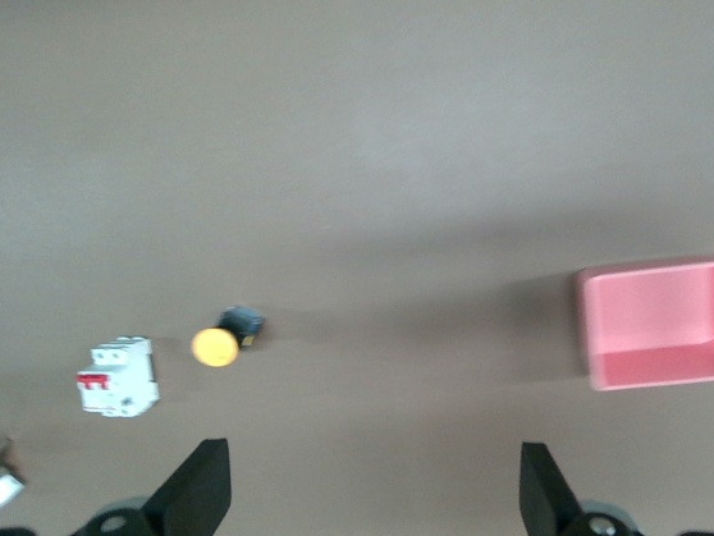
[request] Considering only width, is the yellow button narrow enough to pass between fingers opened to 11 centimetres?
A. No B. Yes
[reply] B.
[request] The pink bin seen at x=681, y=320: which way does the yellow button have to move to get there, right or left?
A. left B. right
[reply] B.
